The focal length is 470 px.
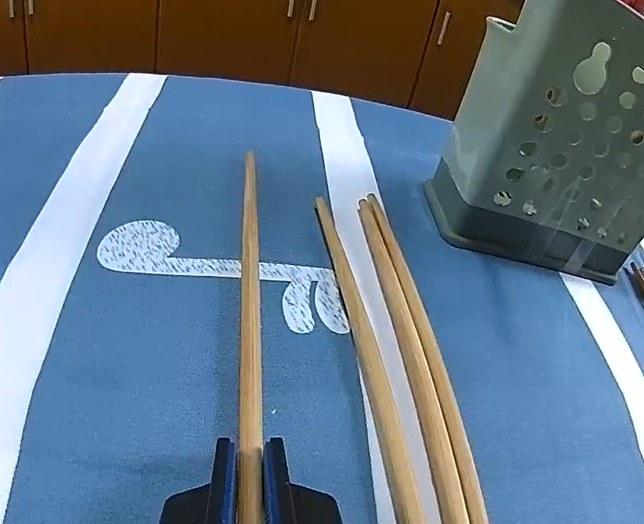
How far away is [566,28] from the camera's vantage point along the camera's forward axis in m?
0.15

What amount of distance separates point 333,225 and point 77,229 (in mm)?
112

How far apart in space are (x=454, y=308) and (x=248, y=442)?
0.357ft

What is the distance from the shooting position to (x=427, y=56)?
130.5 cm

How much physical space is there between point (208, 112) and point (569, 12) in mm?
210

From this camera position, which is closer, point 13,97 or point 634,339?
point 634,339

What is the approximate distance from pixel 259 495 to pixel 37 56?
4.555 ft

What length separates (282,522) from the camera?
7.8 cm

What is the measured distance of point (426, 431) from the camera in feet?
0.47

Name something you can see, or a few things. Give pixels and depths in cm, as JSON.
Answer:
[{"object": "green perforated utensil holder", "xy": [569, 144], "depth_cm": 19.2}, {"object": "long wooden chopstick", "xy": [250, 298], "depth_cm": 16.5}]

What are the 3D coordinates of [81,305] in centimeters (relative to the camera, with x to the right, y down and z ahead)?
(-8.3, 1.3, 14.9)

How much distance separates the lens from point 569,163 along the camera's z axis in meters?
0.20

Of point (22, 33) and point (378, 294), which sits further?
point (22, 33)

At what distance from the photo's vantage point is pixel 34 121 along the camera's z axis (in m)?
0.24

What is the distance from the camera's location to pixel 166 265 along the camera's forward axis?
0.17 meters

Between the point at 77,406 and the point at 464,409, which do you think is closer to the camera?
the point at 77,406

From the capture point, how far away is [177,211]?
19.9 cm

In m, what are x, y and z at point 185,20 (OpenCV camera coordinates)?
(-0.335, -0.662, 1.123)
